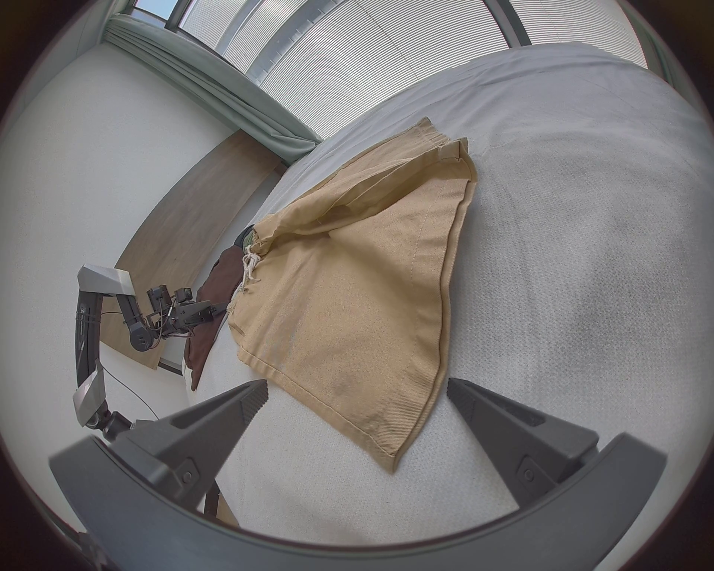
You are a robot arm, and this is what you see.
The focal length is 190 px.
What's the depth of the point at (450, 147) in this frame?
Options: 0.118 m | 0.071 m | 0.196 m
0.118 m

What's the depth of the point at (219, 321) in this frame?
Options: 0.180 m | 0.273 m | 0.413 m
0.413 m

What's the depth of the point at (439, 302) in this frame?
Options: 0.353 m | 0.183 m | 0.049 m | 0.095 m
0.095 m

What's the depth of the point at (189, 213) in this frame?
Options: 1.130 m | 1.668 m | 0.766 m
0.766 m

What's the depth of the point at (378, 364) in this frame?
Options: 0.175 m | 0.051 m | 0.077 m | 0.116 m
0.116 m

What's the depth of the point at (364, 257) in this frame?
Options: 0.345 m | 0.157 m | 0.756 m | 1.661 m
0.157 m

